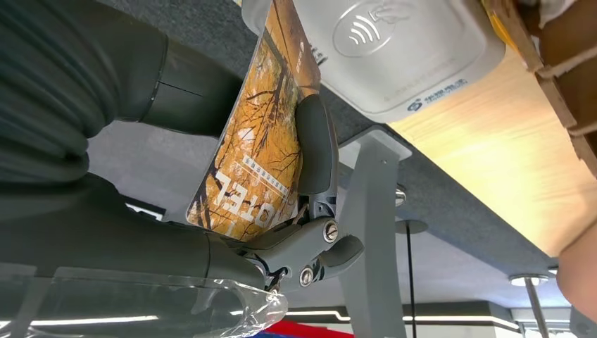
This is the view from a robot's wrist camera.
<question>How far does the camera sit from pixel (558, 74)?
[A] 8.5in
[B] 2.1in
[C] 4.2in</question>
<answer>[C]</answer>
